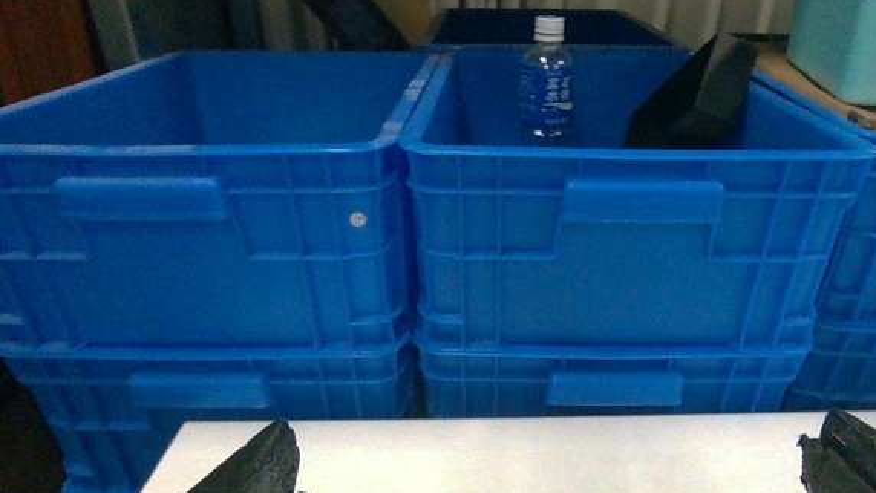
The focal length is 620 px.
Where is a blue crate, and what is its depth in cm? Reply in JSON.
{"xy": [598, 244], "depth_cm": 42.8}
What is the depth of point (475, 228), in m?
0.421
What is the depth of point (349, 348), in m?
0.459
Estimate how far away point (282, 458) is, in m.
0.094
